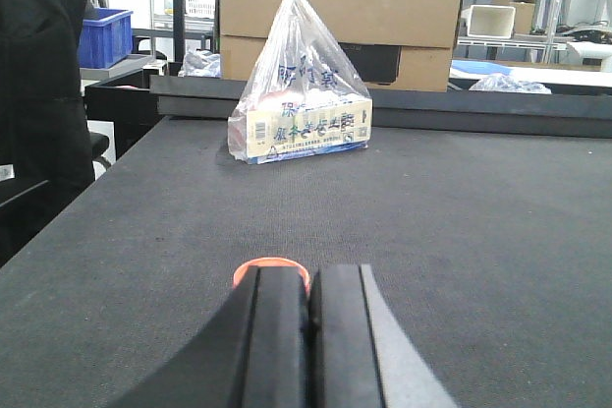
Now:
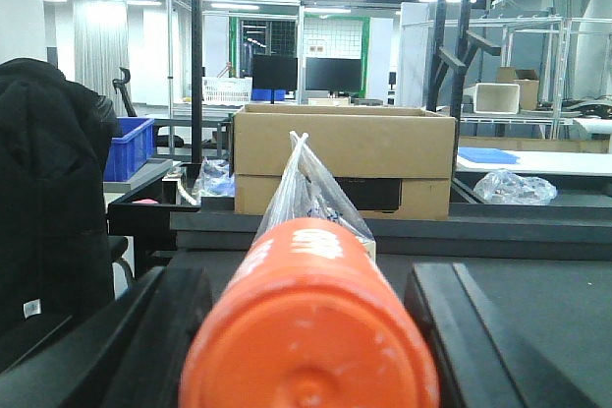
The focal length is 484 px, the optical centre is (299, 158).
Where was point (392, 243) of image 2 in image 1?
[388, 115]
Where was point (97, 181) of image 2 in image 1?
[70, 43]
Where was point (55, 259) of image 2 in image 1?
[27, 123]
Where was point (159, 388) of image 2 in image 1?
on the gripper
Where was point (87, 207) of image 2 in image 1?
[61, 72]
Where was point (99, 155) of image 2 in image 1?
[72, 20]
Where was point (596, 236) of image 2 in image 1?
[598, 111]
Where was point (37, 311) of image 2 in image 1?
[10, 175]
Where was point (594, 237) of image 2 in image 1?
[596, 112]
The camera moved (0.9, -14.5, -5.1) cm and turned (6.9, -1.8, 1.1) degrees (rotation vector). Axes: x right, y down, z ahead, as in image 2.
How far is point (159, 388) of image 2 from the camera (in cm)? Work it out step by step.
Match in image 1: it moves with the camera, so can't triangulate
Estimated depth ~ 7.1 cm
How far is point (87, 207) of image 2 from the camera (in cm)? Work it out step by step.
Match in image 1: (61, 72)
Lens distortion: small
Corrected for the turn = (61, 72) rotated by (-6.9, 1.8, -1.1) degrees = (82, 136)
Shift in y = 136 - 207 = -71 px
Pixels from centre = 136 - 158 = -22 px
Depth = (focal length * move down - pixels from centre * move ahead) / shift = (484 * (-14.5) - (-22) * (-5.1)) / (-71) = (-7018 - 112.2) / (-71) = -7130.2 / (-71) = 100.4 cm
